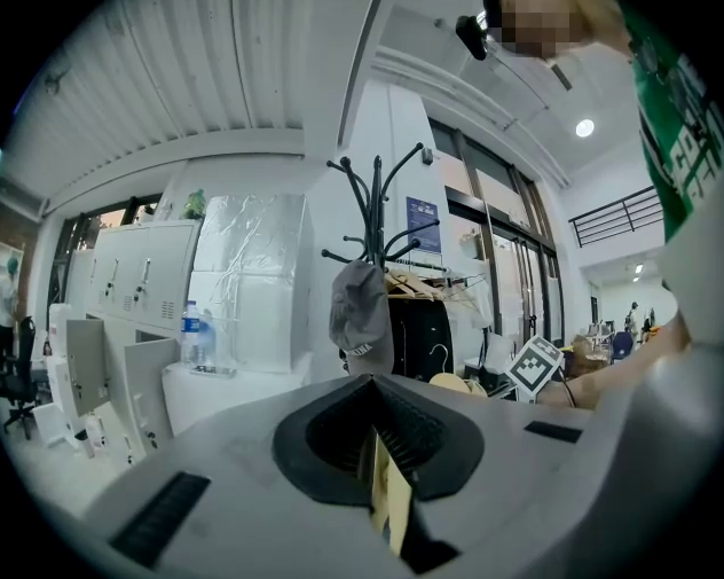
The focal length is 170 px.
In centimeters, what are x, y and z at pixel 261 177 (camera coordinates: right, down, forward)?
(-73.0, -81.5, 102.9)

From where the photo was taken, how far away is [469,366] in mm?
1358

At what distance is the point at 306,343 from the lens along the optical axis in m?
0.849

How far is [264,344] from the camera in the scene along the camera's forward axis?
1.724 ft

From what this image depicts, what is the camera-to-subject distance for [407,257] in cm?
118.6

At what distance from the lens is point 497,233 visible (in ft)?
6.536

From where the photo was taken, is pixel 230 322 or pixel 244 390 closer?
pixel 244 390

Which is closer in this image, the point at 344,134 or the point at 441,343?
the point at 441,343

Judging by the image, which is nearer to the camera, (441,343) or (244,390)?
(244,390)

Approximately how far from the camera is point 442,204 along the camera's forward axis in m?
1.350

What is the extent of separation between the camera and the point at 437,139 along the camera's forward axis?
210.2 centimetres

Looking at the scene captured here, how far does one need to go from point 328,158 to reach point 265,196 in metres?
0.815

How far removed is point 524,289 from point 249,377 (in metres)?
3.108

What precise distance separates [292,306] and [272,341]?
137 mm

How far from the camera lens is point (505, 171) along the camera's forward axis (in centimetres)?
256.0

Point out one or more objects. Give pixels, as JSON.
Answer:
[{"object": "rack", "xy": [372, 216]}]

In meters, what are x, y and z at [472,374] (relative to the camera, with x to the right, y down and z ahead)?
(0.990, 0.764, 1.298)

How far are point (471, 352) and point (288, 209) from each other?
196.4 centimetres
